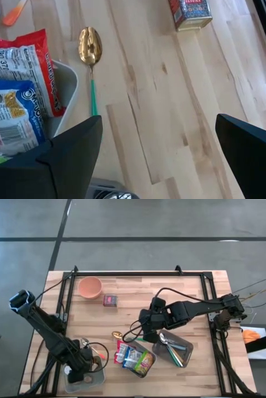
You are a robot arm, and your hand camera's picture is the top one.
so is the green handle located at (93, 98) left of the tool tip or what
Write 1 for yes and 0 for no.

1

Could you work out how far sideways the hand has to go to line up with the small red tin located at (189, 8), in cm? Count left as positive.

-7.1

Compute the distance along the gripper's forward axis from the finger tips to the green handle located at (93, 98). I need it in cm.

21.4

